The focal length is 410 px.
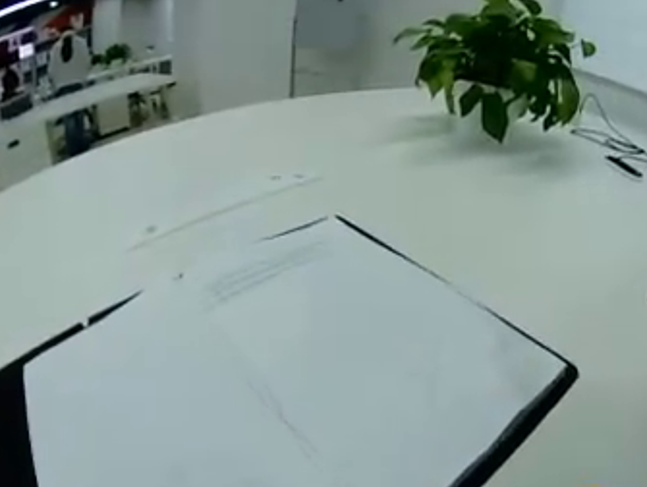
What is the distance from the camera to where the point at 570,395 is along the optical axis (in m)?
0.243

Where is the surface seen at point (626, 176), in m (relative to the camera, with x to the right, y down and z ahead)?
(0.656, -0.182, 0.720)

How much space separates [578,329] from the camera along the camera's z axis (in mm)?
304

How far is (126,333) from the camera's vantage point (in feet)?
1.043

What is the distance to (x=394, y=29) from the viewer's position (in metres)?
2.776

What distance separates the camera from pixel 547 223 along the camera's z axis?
19.02 inches

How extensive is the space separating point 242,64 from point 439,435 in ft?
9.641

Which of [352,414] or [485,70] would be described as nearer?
[352,414]

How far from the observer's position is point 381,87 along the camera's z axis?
10.074 feet

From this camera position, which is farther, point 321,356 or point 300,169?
point 300,169

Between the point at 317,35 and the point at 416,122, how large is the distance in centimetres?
281.4

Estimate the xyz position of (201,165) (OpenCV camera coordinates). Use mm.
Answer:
(-215, -139, 683)

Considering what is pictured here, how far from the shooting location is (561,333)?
0.301 meters

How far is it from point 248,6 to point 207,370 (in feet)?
9.377

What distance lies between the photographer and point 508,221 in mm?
482

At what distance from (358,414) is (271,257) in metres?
0.196

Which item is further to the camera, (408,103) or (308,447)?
(408,103)

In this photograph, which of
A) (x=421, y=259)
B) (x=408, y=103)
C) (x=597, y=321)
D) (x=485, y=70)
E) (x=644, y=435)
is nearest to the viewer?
(x=644, y=435)

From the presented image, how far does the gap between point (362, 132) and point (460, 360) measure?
64.4 centimetres

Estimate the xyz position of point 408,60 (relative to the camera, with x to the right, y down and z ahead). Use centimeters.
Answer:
(54.8, -138.2, 279.3)

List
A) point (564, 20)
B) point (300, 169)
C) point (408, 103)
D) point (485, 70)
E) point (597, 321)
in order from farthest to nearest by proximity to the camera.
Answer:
point (564, 20), point (408, 103), point (485, 70), point (300, 169), point (597, 321)

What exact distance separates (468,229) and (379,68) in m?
2.909

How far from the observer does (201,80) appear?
255.2 centimetres
